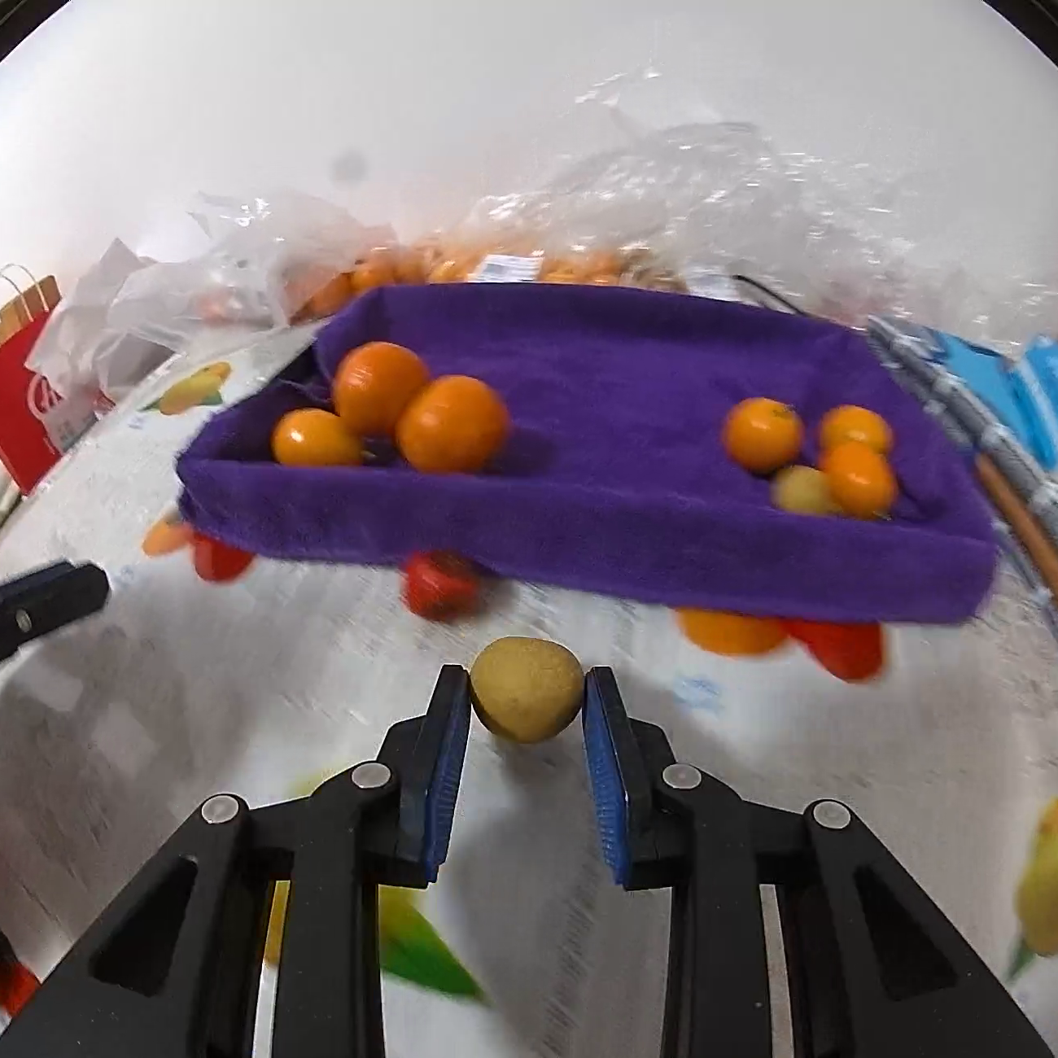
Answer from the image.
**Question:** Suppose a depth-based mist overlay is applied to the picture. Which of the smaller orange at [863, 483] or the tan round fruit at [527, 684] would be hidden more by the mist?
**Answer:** the smaller orange

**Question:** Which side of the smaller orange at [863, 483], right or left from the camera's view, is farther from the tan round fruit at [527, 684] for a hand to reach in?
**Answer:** right

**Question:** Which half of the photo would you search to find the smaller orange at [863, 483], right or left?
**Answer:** right

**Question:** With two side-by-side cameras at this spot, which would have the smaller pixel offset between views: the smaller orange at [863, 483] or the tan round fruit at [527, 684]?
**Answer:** the smaller orange

